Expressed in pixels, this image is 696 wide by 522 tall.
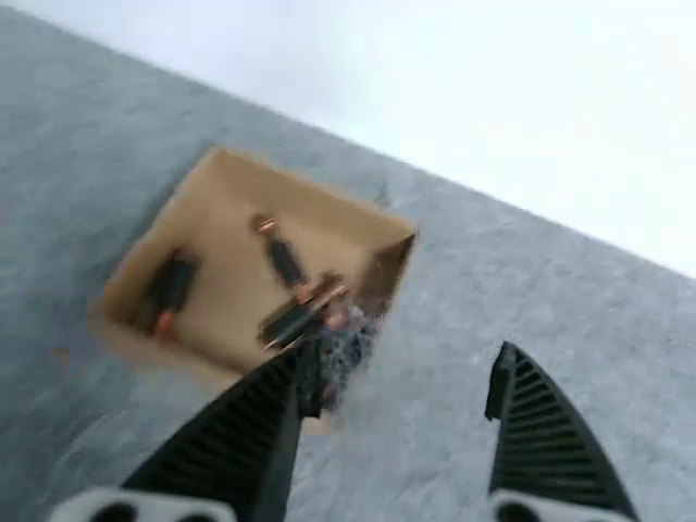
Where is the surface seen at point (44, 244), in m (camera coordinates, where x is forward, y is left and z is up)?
(0.336, 0.216, 0.012)

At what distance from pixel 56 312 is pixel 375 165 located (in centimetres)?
26.7

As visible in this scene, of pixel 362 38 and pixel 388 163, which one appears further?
pixel 388 163

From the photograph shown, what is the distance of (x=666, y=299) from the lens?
0.416 m

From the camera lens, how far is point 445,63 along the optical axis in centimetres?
34.8

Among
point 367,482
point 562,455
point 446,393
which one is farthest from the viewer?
point 446,393

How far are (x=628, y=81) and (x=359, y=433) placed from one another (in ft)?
0.932

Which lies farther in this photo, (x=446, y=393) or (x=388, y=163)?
(x=388, y=163)

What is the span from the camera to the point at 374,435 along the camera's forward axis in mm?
315

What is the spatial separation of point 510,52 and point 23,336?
0.359 m

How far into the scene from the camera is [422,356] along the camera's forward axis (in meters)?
0.350

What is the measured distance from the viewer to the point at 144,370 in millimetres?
308

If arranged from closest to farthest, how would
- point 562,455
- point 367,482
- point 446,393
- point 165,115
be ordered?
point 562,455 → point 367,482 → point 446,393 → point 165,115

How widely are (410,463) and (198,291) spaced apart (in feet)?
0.595

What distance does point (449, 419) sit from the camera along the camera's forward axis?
330 mm

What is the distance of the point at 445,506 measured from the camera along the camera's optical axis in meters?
0.302

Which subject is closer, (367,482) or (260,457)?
(260,457)

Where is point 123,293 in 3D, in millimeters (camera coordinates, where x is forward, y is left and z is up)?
(299, 144, -19)

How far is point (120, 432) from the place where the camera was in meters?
0.289

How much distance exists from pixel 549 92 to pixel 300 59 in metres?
0.187

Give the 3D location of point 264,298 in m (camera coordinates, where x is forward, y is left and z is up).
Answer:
(0.347, 0.068, -0.026)

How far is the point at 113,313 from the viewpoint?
296 mm

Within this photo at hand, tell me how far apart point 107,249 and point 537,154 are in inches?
12.89
